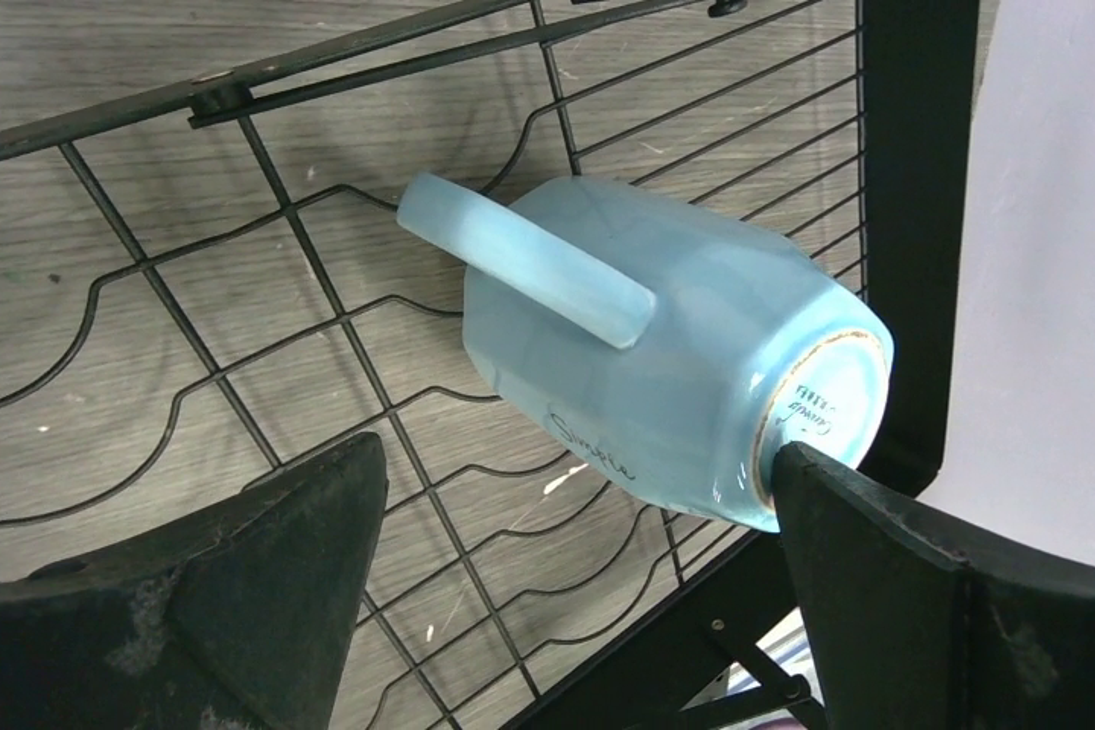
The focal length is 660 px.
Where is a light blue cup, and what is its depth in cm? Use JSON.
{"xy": [666, 335], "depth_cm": 14.3}
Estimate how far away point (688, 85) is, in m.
0.262
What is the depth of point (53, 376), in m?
0.176
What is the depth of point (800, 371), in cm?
13.8
